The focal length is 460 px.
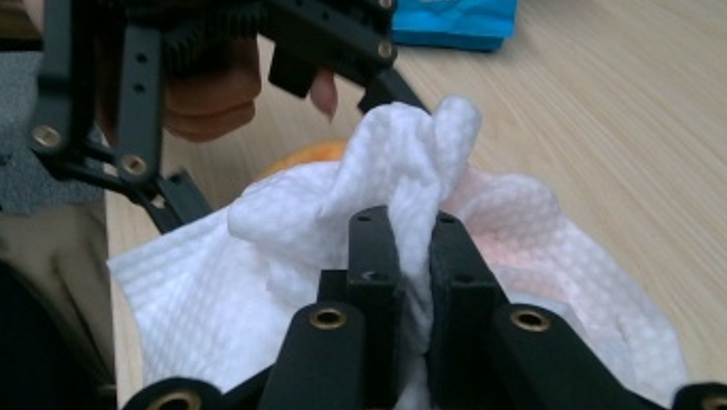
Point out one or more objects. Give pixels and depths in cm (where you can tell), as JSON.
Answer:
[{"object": "orange plush", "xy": [315, 158]}, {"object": "wipe", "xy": [226, 275], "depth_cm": 10.3}]

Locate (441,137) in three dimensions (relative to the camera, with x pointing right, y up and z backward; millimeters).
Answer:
(20, 17, -119)

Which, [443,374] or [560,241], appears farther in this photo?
[560,241]

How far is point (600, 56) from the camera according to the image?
1.210ft

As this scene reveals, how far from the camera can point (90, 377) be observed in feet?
0.942

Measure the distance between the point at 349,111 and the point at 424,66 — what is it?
0.077 meters

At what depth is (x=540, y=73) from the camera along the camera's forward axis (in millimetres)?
351

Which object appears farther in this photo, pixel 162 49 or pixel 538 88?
pixel 538 88

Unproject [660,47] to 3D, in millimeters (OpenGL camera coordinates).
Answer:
(243, 129, -382)

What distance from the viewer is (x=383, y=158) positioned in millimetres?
103

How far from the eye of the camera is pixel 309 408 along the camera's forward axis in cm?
5.1

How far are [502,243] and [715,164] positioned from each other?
0.258m

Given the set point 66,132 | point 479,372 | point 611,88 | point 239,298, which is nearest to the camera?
point 479,372

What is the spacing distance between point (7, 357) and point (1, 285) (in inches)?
1.87

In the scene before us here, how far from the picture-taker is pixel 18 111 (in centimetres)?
125.0

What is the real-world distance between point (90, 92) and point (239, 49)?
61mm

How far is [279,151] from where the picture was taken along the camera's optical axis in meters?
0.284

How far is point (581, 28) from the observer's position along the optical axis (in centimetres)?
39.6
